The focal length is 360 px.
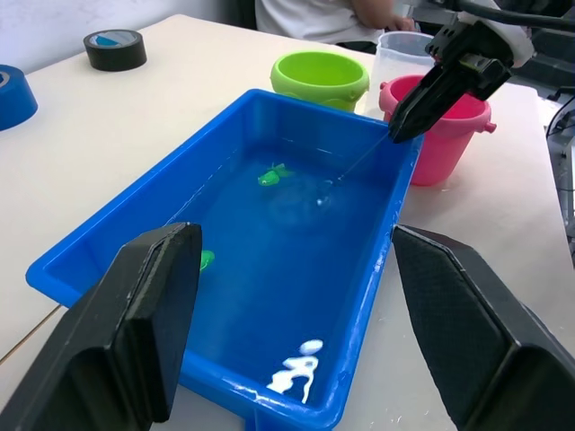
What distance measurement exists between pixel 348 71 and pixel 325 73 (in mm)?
30

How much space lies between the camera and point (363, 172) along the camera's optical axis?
13.87 inches

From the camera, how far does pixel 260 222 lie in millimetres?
309

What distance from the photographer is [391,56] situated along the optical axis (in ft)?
1.31

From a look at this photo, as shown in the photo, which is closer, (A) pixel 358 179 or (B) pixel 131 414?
(B) pixel 131 414

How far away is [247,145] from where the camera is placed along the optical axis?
14.83 inches

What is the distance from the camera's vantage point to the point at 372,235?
0.30m

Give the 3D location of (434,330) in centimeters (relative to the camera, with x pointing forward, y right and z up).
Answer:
(7.5, 3.2, -2.4)

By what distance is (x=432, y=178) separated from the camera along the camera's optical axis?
0.36 meters

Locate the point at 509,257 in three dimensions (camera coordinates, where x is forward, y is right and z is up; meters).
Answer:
(0.307, 0.201, -0.033)

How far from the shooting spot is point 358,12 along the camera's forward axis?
911 millimetres

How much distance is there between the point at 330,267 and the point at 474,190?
0.692ft

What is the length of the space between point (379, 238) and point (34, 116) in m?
0.48

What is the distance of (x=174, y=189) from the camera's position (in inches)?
11.14

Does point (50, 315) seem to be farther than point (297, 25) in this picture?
No

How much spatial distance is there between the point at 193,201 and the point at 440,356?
269 millimetres

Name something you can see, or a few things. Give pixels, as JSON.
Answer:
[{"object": "faint ring", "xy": [296, 202]}]

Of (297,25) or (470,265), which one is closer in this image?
(470,265)
